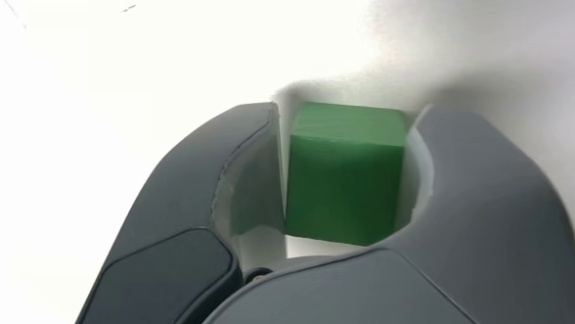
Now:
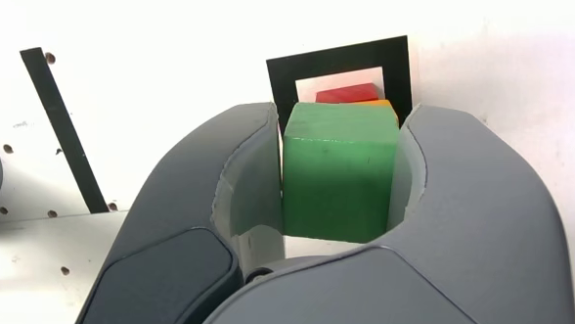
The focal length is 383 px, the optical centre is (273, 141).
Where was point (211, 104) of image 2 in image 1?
out of view
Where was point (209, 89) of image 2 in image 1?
out of view
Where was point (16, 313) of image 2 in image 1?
out of view
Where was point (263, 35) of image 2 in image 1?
out of view
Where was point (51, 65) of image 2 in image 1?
out of view
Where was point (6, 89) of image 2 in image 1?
out of view
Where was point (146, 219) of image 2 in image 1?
on the gripper
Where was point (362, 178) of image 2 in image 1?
moved
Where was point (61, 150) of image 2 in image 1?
out of view
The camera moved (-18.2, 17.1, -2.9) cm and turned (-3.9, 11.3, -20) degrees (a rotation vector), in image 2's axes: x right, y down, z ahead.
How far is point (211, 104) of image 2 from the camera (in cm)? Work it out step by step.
Match in image 1: out of view, so can't triangulate
Depth by eye ≈ 29.2 cm
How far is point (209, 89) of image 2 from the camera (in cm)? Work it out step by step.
Match in image 1: out of view, so can't triangulate
Depth by eye ≈ 28.8 cm
